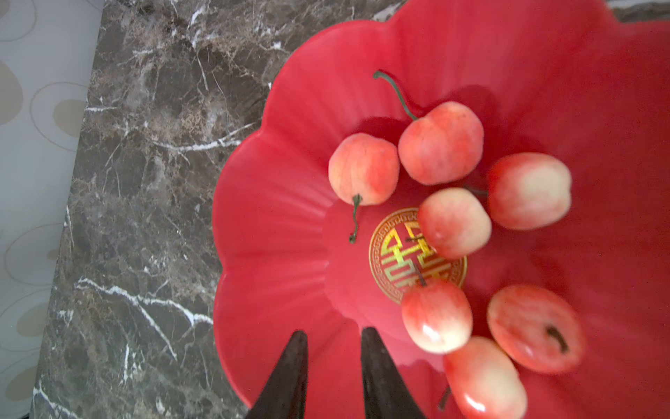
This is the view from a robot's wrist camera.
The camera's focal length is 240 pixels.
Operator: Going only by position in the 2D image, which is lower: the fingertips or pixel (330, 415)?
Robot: pixel (330, 415)
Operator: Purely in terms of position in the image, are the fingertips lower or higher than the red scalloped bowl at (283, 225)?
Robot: lower
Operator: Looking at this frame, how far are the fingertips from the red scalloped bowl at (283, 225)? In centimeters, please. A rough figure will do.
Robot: 9
